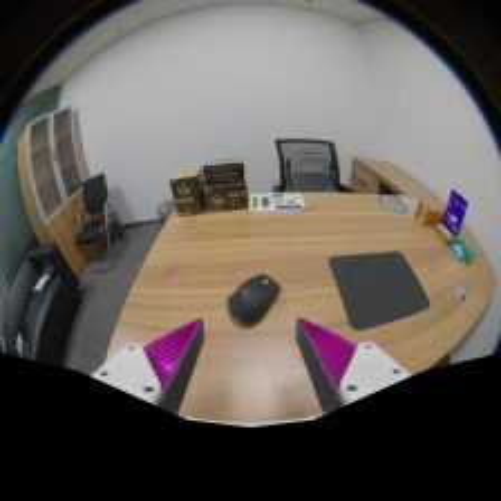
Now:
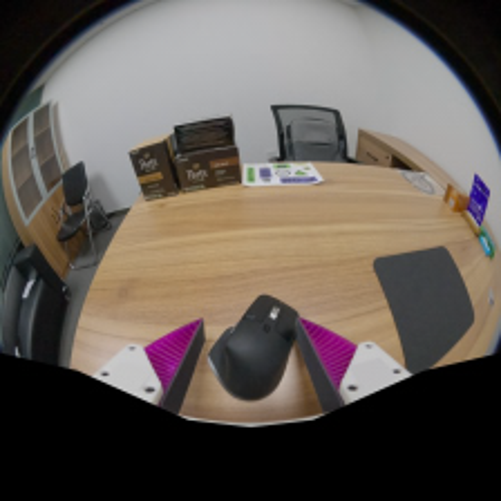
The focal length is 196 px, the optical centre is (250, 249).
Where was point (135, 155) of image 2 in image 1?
[174, 183]
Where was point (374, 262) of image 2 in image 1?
[329, 259]
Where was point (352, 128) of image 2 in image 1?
[347, 157]
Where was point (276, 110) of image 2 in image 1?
[279, 144]
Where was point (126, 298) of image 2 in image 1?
[171, 275]
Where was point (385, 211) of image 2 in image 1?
[349, 228]
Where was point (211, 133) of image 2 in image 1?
[228, 172]
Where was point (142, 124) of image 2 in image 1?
[161, 145]
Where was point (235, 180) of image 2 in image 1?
[244, 206]
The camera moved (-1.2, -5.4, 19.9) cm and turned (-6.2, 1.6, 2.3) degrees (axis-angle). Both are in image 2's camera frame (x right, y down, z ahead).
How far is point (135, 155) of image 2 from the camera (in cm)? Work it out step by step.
Same point in image 1: (174, 183)
Lens distortion: too large to triangulate
Estimated depth ≈ 35.1 cm
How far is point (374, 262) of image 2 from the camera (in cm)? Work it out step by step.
Same point in image 1: (329, 259)
Lens distortion: too large to triangulate
Estimated depth ≈ 26.3 cm
